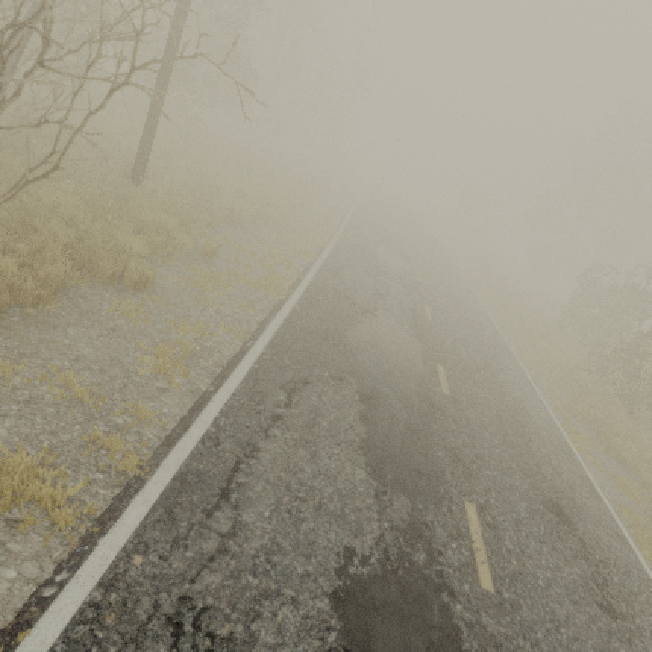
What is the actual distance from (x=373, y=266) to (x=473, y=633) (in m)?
14.1

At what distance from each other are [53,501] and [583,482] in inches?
357

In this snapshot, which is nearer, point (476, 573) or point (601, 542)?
point (476, 573)

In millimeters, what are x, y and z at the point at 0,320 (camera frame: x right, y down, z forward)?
(-3771, -21, 5960)

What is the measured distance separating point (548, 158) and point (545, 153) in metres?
1.29

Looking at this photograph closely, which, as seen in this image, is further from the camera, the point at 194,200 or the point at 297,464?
the point at 194,200

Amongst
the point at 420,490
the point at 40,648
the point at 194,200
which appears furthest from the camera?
the point at 194,200

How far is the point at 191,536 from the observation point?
4.10 meters

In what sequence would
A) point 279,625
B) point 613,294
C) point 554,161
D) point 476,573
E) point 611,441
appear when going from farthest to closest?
point 554,161 → point 613,294 → point 611,441 → point 476,573 → point 279,625

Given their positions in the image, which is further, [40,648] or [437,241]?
[437,241]

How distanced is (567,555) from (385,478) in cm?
294

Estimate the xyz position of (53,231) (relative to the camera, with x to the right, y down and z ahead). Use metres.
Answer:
(-3.89, -1.31, 7.48)

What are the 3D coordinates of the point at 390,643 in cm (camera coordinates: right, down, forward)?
(55, 272, 383)

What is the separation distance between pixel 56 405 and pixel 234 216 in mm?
10004

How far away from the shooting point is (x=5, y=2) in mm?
15733

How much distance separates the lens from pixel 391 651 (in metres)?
3.77

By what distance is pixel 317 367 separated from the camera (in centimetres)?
814

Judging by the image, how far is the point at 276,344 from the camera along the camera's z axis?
8.32m

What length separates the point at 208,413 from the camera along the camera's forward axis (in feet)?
19.1

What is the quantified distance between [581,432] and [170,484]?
11.4 metres

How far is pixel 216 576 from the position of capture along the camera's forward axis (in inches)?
150

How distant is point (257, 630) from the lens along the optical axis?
3.51 meters
